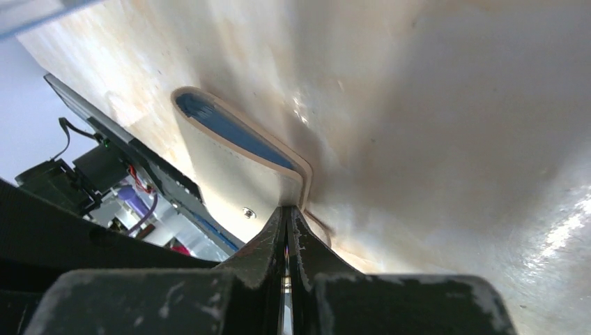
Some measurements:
Tell me the distance between the camera and the spot at 111,105. -> 33.4 cm.
Which is farther away in this picture, the spot at 443,139 or the spot at 345,141? -> The spot at 345,141.
Which would the camera see as farther away: the spot at 531,283 or the spot at 479,113? -> The spot at 531,283.
Need depth of the spot at 348,186 from the camera. -> 11.7 cm.
What's the length of the vector from the spot at 479,113 to the spot at 111,105? -> 37.1 cm.
i need the depth for the spot at 290,232 -> 10.7 cm.
Judging from the image, how far is the spot at 348,186 from the spot at 345,141? -> 2.3 cm.
